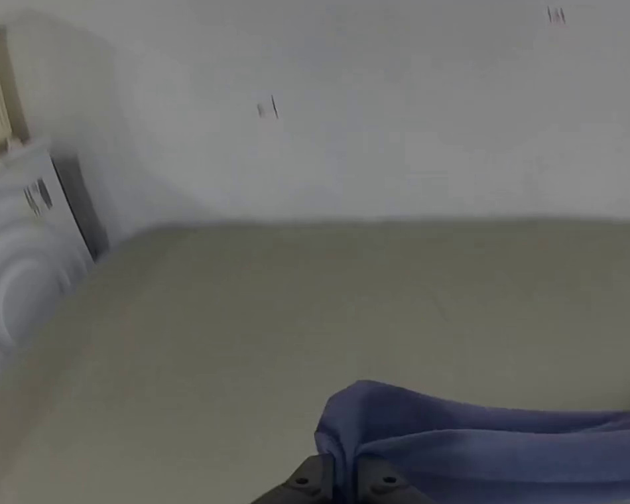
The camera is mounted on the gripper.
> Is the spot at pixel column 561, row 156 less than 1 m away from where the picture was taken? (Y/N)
Y
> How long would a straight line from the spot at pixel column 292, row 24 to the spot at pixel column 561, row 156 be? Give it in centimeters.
66.3 cm
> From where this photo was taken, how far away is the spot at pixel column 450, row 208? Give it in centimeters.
85.6 cm
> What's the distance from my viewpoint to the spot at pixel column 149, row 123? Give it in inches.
35.4 in
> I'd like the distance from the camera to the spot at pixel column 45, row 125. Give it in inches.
37.2 in
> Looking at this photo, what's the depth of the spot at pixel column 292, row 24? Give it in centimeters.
72.5 cm
